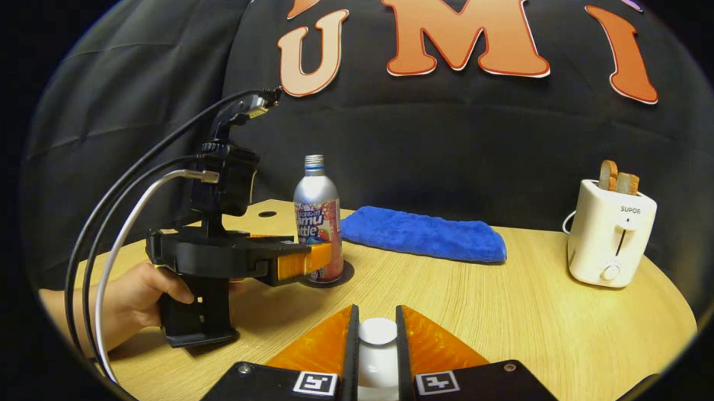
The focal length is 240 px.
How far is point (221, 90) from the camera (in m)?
0.846
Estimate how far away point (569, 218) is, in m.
0.408
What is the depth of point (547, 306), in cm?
22.4
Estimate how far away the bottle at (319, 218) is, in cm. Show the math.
Actual span ~ 5.6 cm
Edge pixels: (296, 221), (340, 216)
Span in the image = sqrt((340 - 296)**2 + (221 - 216)**2) = 44 px
Distance = focal length * actual span / span in the image = 240 * 5.6 / 44 = 30.5 cm
